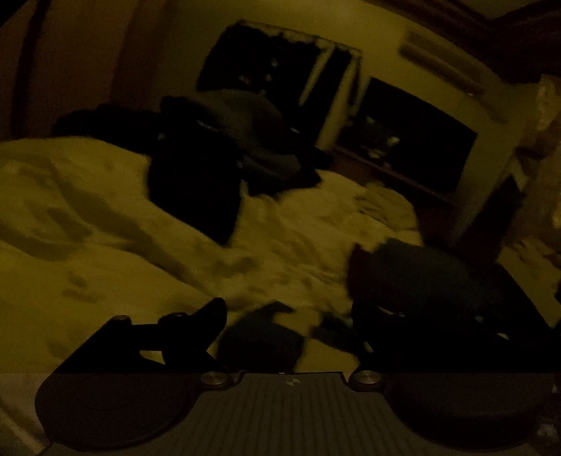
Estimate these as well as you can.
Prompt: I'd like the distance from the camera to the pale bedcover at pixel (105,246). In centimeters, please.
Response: about 26 centimeters

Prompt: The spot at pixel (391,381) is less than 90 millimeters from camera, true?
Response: yes

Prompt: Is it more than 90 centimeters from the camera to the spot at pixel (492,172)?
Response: yes

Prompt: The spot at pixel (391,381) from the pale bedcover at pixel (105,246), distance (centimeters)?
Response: about 32 centimeters

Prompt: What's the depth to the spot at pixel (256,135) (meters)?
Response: about 0.76 meters

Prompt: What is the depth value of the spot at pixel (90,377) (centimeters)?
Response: about 5 centimeters

